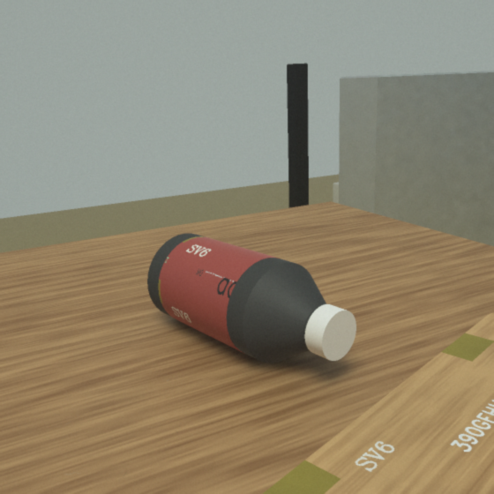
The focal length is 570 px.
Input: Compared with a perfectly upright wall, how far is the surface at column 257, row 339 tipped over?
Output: about 11°
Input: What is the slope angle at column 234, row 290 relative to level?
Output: about 54°
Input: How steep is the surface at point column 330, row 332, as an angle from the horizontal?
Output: about 90°
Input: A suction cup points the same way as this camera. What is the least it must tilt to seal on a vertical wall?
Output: about 16°
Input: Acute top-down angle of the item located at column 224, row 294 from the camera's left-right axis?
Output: about 49°
